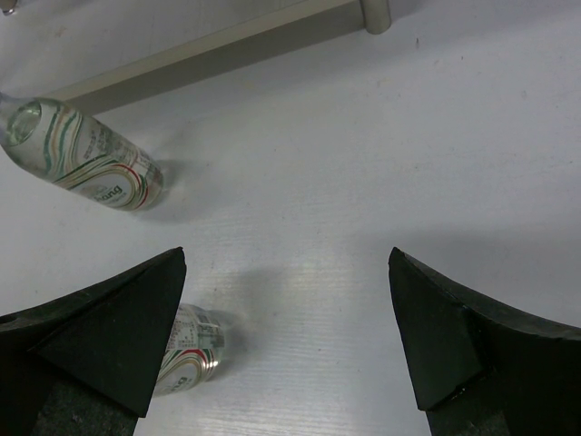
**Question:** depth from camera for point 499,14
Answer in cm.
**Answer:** 30.1 centimetres

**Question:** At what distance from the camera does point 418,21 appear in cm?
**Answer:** 32.7 centimetres

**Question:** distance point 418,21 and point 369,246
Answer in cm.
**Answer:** 21.7 centimetres

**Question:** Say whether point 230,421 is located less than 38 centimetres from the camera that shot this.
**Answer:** yes

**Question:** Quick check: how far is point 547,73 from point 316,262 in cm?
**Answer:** 23.1 centimetres

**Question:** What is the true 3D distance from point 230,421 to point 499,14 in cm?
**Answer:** 39.9 centimetres

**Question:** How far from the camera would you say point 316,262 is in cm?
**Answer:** 28.6 centimetres

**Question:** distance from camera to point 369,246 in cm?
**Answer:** 27.6 centimetres

